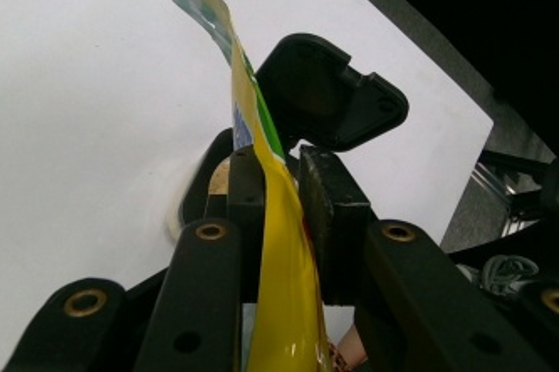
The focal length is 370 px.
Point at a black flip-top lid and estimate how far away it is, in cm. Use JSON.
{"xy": [334, 108], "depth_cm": 19.3}
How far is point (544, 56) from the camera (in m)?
1.086
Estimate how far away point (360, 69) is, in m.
0.383
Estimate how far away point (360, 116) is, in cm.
19.1
